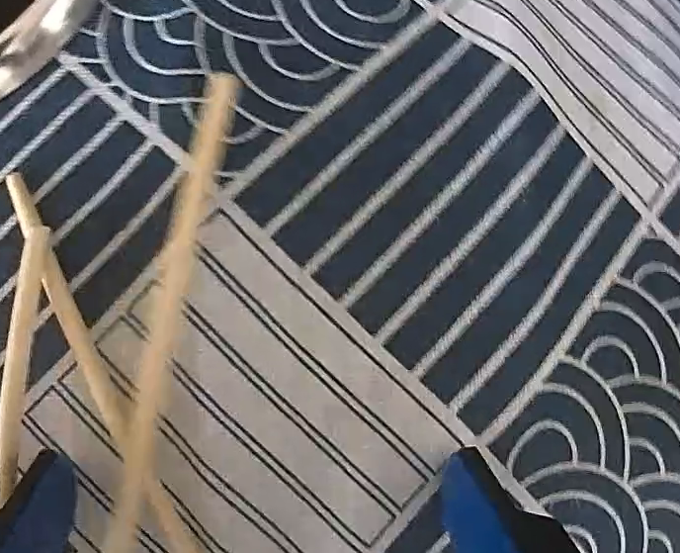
Say the depth of the spot at pixel (231,405).
a: 6.4cm b: 3.8cm c: 10.7cm d: 17.8cm

c

Say which is nearer to the lens: the spot at pixel (640,181) or the spot at pixel (194,480).
a: the spot at pixel (640,181) b: the spot at pixel (194,480)

b

How much distance separates the camera from the spot at pixel (612,325)?
a: 3.3cm b: 7.8cm c: 11.8cm d: 5.1cm

c

Please tell me the depth of the spot at pixel (71,513) as seen from the camera.
a: 19.4cm b: 9.4cm

b

